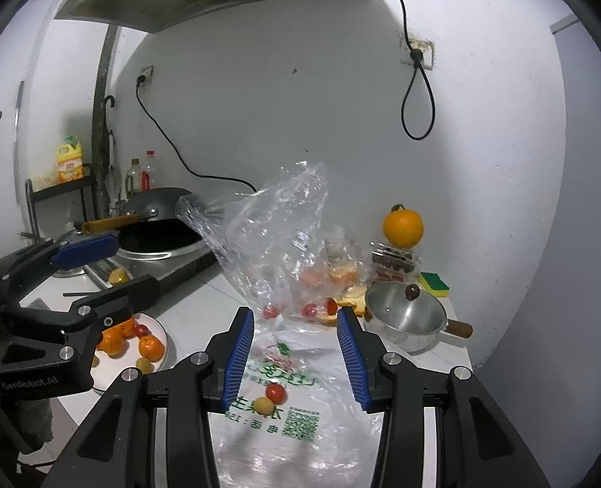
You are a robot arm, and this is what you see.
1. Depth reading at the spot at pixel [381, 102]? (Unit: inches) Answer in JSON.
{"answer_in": 20.9}
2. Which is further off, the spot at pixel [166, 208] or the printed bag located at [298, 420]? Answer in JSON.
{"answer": "spot at pixel [166, 208]"}
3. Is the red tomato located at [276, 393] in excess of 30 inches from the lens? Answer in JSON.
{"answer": false}
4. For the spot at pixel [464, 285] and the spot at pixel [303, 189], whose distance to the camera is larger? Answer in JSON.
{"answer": "spot at pixel [464, 285]"}
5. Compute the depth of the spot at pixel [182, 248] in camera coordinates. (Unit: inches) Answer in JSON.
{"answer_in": 18.5}
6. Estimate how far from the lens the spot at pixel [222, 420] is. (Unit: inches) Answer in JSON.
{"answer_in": 9.4}
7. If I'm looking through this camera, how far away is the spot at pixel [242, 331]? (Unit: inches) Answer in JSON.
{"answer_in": 3.7}
